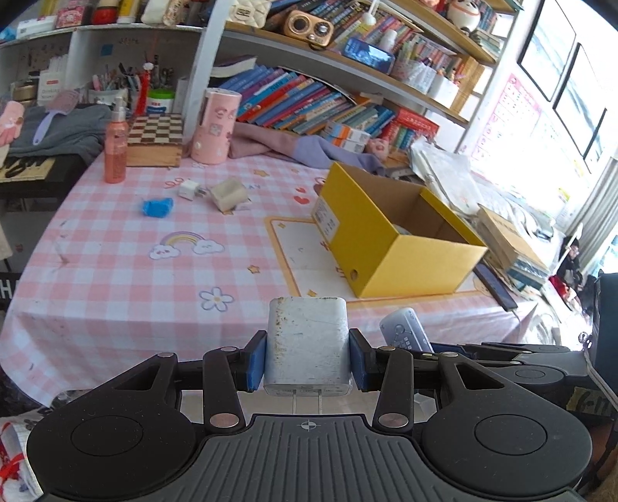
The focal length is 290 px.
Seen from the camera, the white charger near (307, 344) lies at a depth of 13.1cm.
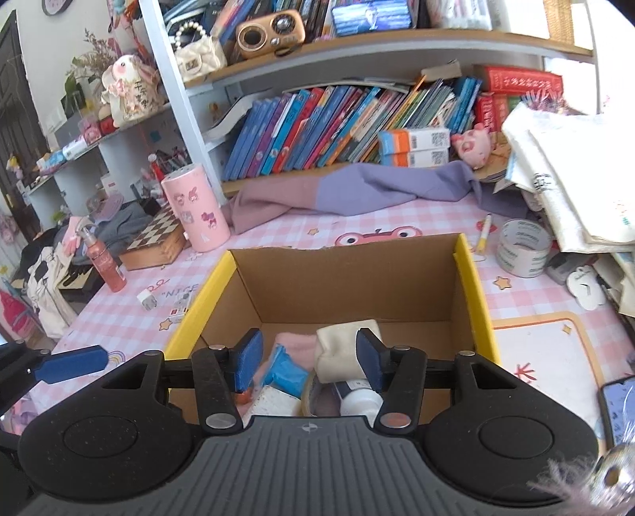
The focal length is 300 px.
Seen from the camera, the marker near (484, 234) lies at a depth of 40.1cm.
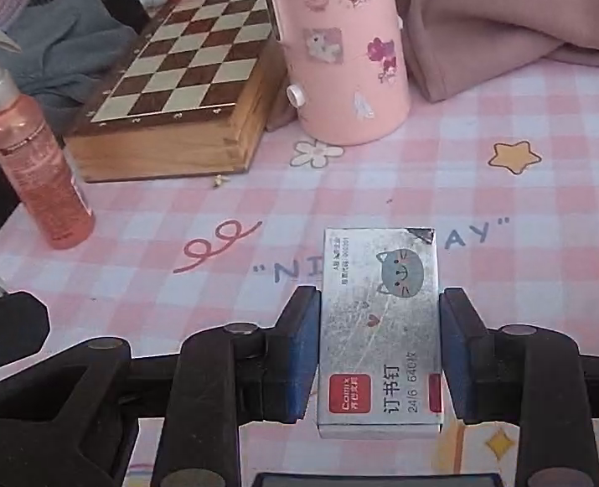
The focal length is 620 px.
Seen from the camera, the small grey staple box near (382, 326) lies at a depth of 13.6cm.
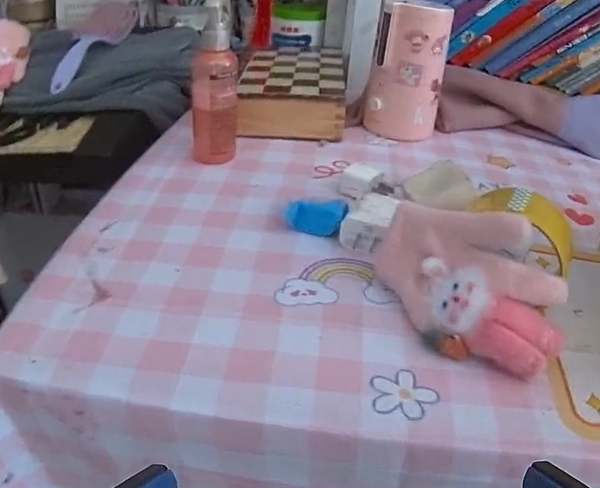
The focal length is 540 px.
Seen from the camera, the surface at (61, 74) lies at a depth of 61.0cm.
